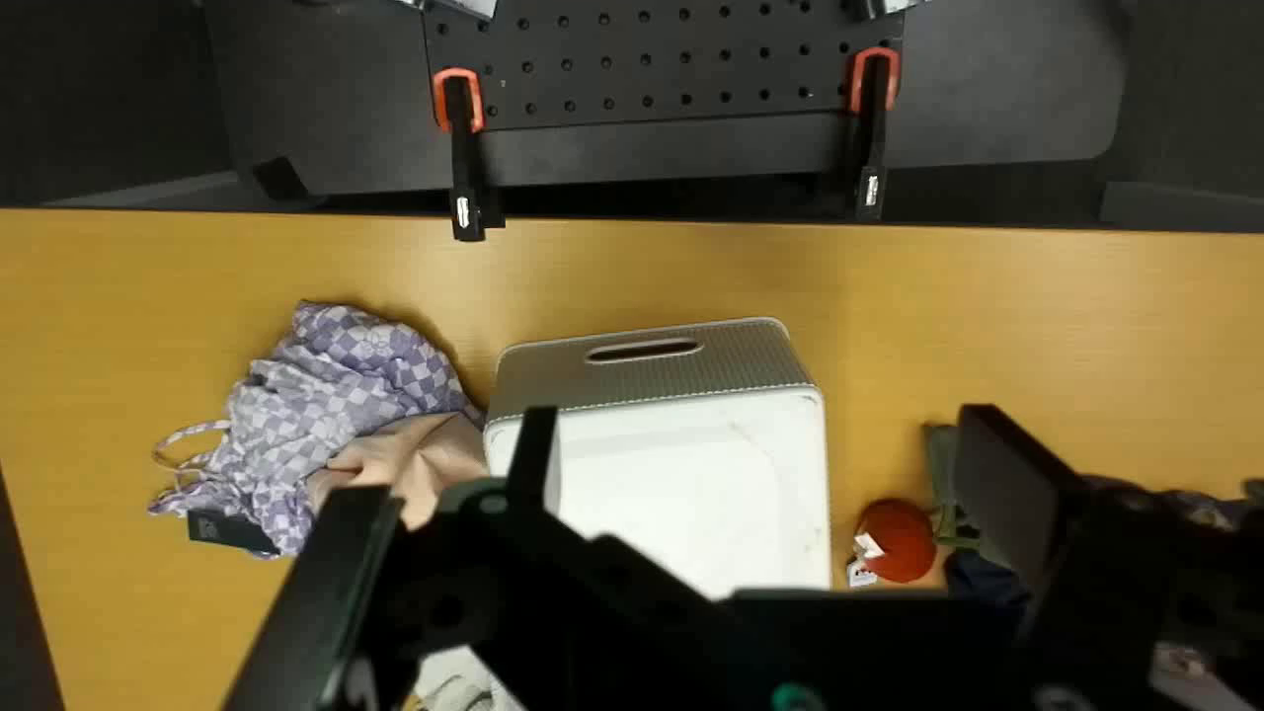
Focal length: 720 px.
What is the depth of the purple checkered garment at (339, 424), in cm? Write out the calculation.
Real size ~ 24.4 cm
Edge pixels: (258, 524), (415, 332)
Size in the image = sqrt((415 - 258)**2 + (524 - 332)**2) = 248 px
Depth = focal length * real size / size in the image = 720 * 24.4 / 248 = 70.8 cm
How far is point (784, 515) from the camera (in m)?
0.592
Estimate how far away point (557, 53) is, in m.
0.608
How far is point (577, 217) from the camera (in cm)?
67.7
